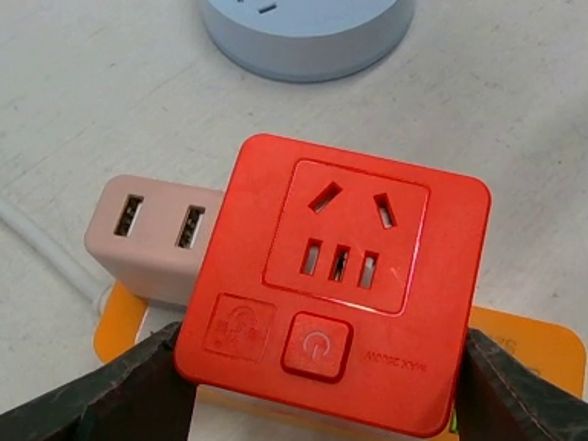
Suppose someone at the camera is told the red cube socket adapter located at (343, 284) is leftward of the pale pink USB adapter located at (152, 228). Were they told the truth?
No.

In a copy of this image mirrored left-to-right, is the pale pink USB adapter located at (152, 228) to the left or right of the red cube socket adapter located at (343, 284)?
Right.

